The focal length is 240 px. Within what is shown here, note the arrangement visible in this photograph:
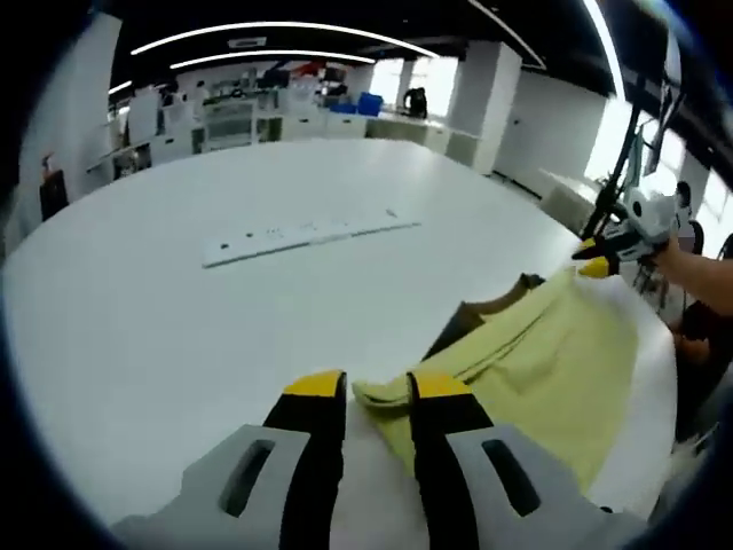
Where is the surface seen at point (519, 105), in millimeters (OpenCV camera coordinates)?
(2662, -3080, 3150)

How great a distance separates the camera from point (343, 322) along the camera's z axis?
0.629 ft

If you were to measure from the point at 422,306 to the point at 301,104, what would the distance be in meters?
2.118

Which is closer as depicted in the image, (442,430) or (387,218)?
(442,430)

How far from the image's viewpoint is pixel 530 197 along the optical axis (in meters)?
3.476

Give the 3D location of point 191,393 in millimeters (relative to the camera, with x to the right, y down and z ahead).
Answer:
(-129, 85, 117)

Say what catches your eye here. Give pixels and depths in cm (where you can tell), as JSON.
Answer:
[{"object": "pale yellow garment", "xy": [550, 367], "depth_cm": 17.5}, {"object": "white table", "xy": [160, 321]}, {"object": "long white strip", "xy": [302, 233], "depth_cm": 27.8}]

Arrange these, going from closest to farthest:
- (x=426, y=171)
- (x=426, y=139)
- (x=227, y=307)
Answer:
(x=227, y=307) < (x=426, y=171) < (x=426, y=139)

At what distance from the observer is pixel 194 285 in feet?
0.620

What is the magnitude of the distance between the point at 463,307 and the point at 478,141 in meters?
3.962

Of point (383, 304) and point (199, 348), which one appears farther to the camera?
point (383, 304)

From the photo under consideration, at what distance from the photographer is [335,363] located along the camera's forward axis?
0.534ft

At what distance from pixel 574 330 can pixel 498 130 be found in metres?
4.319

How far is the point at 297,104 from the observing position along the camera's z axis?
1.610 metres

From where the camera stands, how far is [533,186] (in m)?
3.585

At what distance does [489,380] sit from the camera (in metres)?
0.164

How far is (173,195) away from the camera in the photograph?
328mm

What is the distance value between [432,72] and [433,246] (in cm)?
556.7
